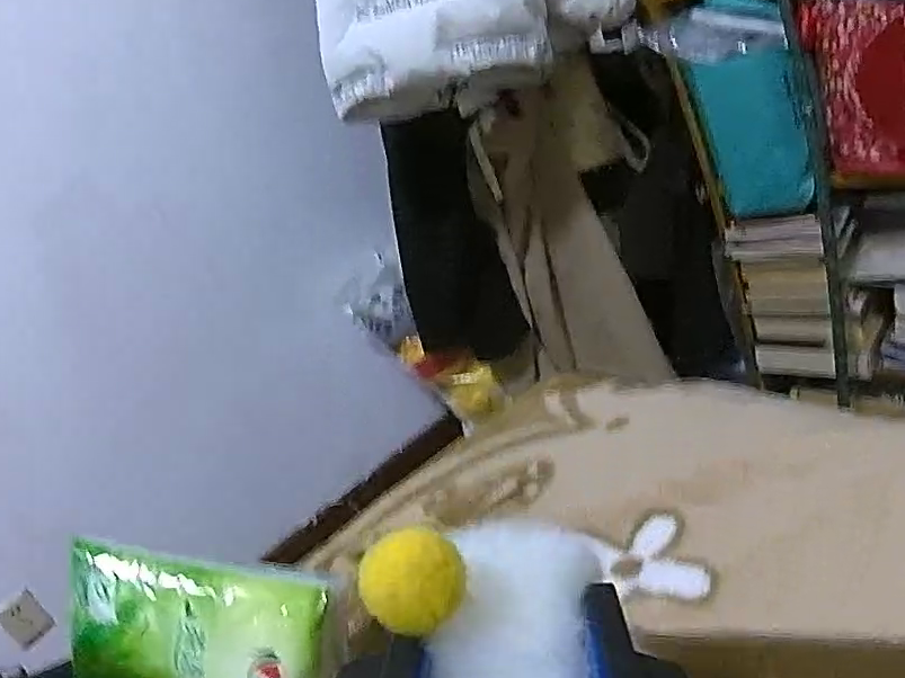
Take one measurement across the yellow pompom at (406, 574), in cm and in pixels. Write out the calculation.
True size ≈ 1.7 cm
Edges: (375, 543), (450, 618)
Size in the image = sqrt((450 - 375)^2 + (618 - 543)^2) = 106 px
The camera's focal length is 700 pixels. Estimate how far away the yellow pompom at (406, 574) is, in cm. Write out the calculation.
Depth = focal length * true size / size in the image = 700 * 1.7 / 106 = 11.2 cm
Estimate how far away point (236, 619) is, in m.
0.14
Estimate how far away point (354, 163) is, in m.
1.23
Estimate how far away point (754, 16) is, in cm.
77.0
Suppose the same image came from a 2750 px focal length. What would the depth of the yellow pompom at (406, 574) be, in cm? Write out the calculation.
Depth = focal length * true size / size in the image = 2750 * 1.7 / 106 = 44.1 cm
